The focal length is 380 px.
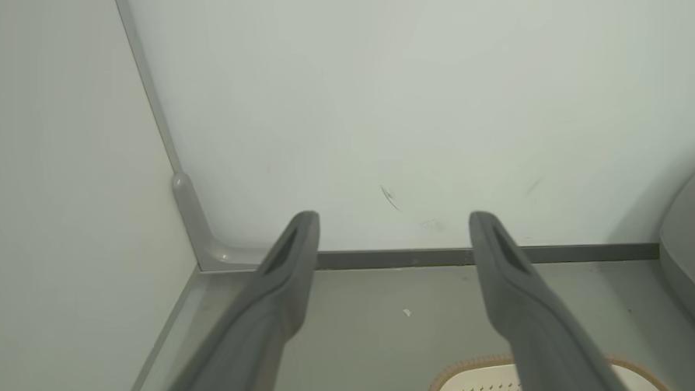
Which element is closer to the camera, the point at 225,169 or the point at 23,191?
the point at 23,191

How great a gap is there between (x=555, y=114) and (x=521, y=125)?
5.5 centimetres

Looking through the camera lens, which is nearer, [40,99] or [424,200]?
[40,99]

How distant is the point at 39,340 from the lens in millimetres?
397

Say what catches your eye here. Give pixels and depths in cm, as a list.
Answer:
- grey floor [363,374]: 58.4 cm
- white wall [449,55]: 51.1 cm

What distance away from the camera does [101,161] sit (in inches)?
18.65

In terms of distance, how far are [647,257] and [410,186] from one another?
527 mm

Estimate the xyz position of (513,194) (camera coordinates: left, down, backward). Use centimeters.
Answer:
(-29.2, 0.0, -64.3)

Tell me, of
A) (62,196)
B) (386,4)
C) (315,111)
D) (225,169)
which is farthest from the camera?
(225,169)

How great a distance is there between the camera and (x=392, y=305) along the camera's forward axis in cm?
67.8

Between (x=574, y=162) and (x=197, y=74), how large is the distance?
60.6cm

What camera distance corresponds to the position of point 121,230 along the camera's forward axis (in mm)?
514

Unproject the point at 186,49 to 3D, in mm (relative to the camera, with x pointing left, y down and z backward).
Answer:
(221, -202, -540)

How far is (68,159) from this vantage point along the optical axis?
1.403ft

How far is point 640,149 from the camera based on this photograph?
1.866 ft

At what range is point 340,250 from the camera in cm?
74.3

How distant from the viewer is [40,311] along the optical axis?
398mm

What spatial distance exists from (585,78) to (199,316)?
0.727 m
